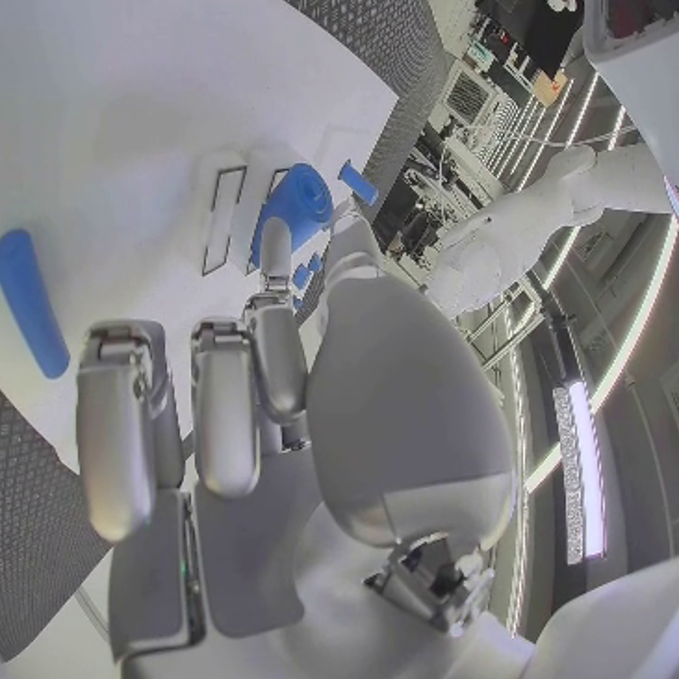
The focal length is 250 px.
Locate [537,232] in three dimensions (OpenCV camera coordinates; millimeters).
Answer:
(320, -125, 314)

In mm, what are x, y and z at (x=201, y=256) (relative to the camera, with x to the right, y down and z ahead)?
(-82, -38, 131)

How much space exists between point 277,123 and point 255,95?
2.7 centimetres

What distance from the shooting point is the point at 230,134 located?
0.315 ft

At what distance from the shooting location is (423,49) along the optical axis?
0.737 feet

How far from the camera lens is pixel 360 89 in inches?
6.78

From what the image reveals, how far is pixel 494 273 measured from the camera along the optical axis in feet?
1.029

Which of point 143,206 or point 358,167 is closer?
point 143,206

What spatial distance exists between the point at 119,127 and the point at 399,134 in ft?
1.441

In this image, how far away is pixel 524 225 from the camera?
313mm

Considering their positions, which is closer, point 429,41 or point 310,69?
point 310,69

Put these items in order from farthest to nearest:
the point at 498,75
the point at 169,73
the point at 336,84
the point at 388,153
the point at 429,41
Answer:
the point at 498,75
the point at 388,153
the point at 429,41
the point at 336,84
the point at 169,73

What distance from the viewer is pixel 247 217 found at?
132 mm

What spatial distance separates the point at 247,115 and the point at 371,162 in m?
0.280

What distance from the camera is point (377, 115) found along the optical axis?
0.788ft

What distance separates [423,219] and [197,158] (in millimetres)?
1865

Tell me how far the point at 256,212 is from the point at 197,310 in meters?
0.074

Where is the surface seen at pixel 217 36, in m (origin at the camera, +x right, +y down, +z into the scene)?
(-0.045, -0.090, 0.057)

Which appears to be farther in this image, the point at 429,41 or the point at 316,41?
the point at 429,41

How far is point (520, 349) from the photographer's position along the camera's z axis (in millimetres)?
2094

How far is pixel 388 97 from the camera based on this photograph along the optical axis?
234 millimetres

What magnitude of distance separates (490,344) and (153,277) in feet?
8.741

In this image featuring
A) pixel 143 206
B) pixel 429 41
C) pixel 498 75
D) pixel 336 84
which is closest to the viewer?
pixel 143 206
